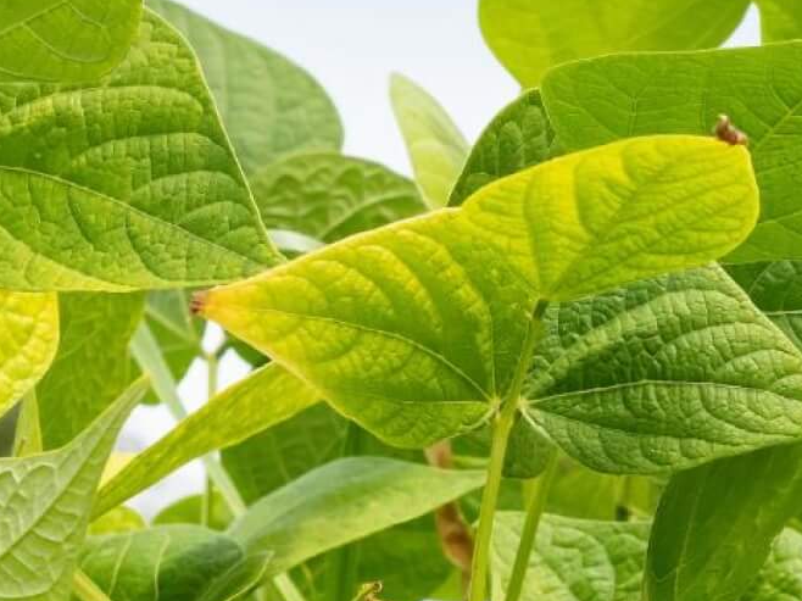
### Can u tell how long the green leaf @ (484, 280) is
0.093 metres.

